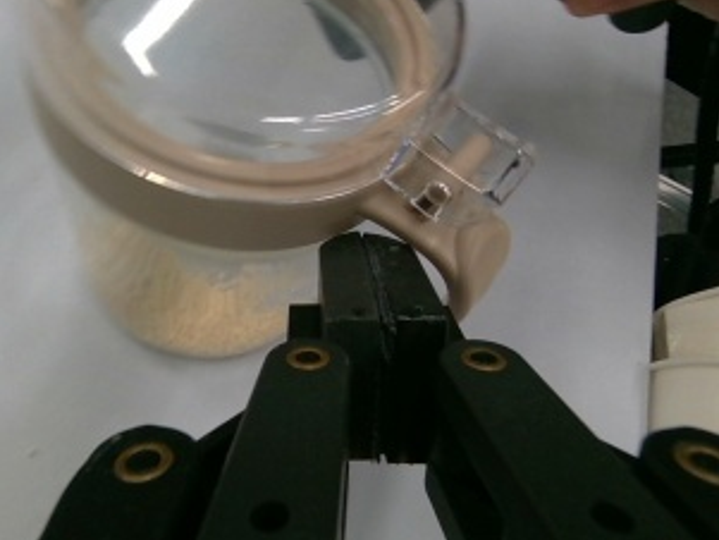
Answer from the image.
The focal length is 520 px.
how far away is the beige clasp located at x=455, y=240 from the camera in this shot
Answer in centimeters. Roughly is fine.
11 centimeters
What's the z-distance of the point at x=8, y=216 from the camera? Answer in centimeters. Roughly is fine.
15 centimeters
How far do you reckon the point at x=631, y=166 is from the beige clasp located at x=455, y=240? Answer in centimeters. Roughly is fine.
20 centimeters
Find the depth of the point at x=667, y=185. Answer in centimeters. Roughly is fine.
133 centimeters
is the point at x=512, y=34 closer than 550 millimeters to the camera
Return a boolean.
true
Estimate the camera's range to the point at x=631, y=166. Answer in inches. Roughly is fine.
10 inches
